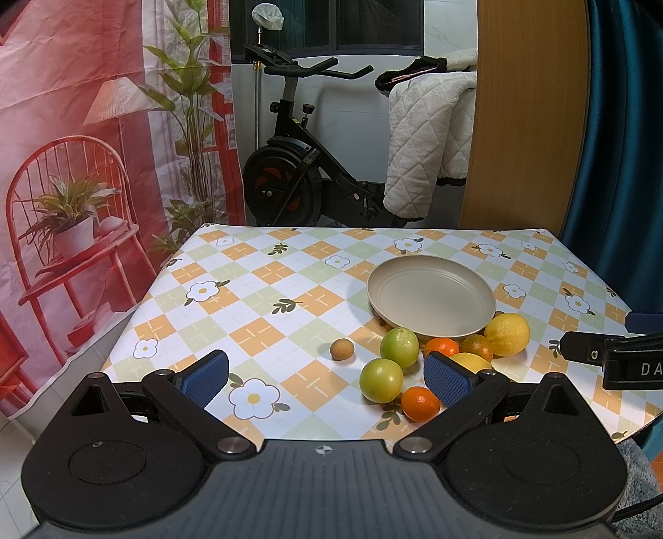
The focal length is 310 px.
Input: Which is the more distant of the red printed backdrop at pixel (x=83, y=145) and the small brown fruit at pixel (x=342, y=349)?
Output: the red printed backdrop
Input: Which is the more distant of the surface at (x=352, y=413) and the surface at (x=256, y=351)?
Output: the surface at (x=256, y=351)
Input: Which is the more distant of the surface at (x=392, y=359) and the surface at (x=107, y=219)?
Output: the surface at (x=107, y=219)
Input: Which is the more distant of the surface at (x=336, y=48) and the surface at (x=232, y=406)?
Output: the surface at (x=336, y=48)
